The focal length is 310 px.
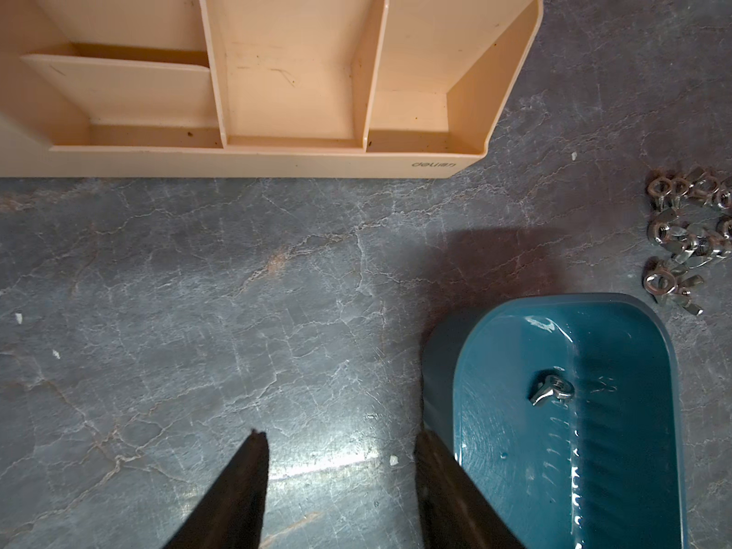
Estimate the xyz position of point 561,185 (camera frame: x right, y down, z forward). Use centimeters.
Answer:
(16.9, -7.3, 28.5)

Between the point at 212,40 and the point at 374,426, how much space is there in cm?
23.9

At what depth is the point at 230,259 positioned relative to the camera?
0.670ft

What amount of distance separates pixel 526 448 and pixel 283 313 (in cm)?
22.3

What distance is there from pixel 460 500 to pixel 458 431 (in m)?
0.12

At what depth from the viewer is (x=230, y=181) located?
20.5cm

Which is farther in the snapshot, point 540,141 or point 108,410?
point 540,141

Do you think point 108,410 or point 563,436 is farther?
point 563,436

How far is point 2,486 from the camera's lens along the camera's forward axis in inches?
6.47

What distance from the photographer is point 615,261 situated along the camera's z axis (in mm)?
299

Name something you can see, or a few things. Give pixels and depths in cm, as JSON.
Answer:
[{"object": "table", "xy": [142, 285], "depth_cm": 18.8}]

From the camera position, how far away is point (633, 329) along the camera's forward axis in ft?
0.76

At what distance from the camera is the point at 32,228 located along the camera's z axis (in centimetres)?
17.1

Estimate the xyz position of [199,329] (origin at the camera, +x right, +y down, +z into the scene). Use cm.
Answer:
(-11.2, 3.4, 19.7)

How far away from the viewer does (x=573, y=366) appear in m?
0.28

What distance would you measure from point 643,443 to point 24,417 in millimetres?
410

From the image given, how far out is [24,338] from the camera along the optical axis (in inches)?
6.65
